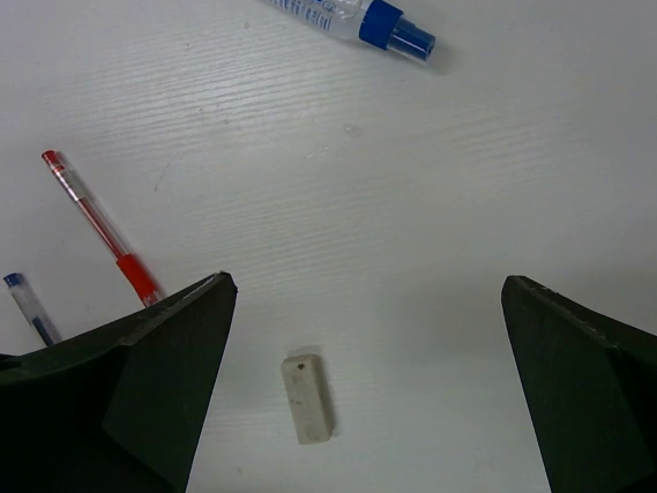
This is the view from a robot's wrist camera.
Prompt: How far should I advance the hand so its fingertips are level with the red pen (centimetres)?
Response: 10.1 cm

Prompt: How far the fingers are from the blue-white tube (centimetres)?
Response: 15.8 cm

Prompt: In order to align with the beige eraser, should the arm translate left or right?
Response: left

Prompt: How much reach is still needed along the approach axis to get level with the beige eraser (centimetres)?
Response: 1.8 cm

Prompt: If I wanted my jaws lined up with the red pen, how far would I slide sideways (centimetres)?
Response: left by 16.8 cm

